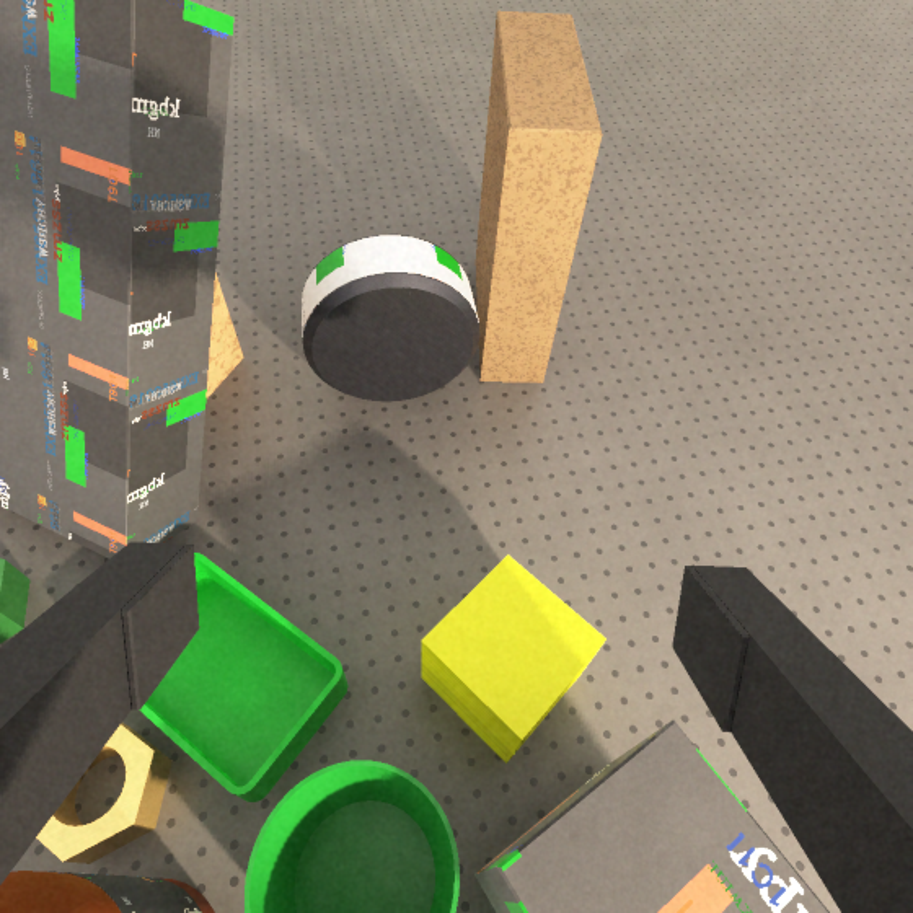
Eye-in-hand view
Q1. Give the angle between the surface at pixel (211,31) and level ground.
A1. 90 deg

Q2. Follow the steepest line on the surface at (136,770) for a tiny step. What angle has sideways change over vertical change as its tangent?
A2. 90 deg

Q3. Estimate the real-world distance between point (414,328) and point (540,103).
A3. 105 millimetres

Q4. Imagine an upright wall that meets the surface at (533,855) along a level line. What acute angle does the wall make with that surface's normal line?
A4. 1 deg

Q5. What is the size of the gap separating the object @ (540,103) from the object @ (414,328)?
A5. 5 millimetres

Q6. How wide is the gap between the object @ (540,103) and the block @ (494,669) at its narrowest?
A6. 127 millimetres

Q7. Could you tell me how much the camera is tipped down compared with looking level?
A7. 56 deg

